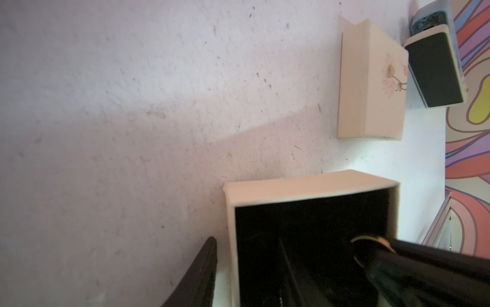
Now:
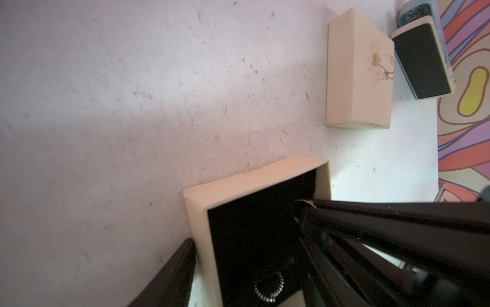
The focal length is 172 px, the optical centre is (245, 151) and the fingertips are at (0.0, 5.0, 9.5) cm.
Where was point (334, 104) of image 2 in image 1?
[347, 117]
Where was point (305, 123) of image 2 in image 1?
[316, 136]
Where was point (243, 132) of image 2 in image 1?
[255, 149]
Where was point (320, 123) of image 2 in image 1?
[332, 136]
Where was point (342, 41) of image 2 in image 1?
[357, 52]
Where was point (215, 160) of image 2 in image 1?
[227, 178]
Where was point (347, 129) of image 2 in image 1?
[358, 140]
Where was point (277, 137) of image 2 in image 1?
[289, 152]
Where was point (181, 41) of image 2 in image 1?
[196, 57]
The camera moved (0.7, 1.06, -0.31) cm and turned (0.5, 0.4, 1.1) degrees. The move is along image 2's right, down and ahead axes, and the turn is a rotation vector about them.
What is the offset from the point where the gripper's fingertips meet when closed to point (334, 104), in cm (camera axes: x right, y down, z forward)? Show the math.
Match in image 1: (347, 117)
Lens distortion: small, but non-square pixels can throw off triangulation
Depth by eye ≈ 15.0 cm
Right of the camera ≈ 7.8 cm
Down from the camera ≈ -3.8 cm
From the fingertips = (right, down, depth) - fingertips = (7.8, -3.8, 15.0) - (0.0, 5.0, 9.5) = (7.8, -8.8, 5.5) cm
Between the fingers? no
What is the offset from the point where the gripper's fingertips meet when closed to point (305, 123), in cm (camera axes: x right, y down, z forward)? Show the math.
Match in image 1: (316, 136)
Lens distortion: small
With the camera's turn undone = (316, 136) rotated by (-0.5, -0.4, -1.1) degrees = (314, 136)
Shift in y = 136 - 123 = 13 px
Pixels from centre = 136 - 151 = -15 px
Depth = (focal length · move down - pixels from centre · move ahead) / shift = (172 · 1.06 - (-15) · (-0.31)) / 13 = (182.32 - 4.65) / 13 = 177.67 / 13 = 13.7 cm
Right of the camera = (x - centre x) · depth / focal length = (305 - 245) · 13.7 / 172 = 4.8 cm
Down from the camera = (y - centre y) · depth / focal length = (123 - 151) · 13.7 / 172 = -2.2 cm
From the fingertips = (right, down, depth) - fingertips = (4.8, -2.2, 13.7) - (0.0, 5.0, 9.5) = (4.8, -7.2, 4.2) cm
Between the fingers? no
